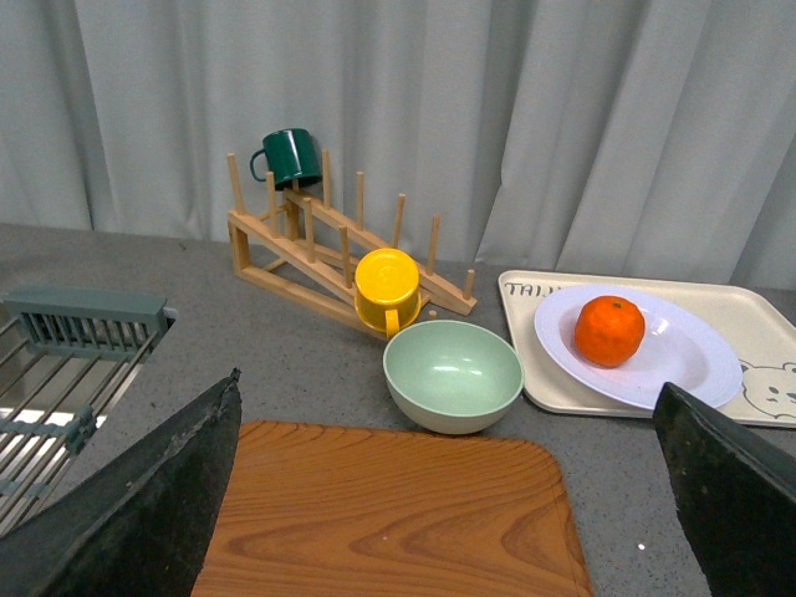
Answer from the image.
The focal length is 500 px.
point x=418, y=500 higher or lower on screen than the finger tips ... Lower.
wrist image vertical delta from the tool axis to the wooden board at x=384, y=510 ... Down 27.4 centimetres.
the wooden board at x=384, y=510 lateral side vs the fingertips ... Left.
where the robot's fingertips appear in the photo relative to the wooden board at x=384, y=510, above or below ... Above.
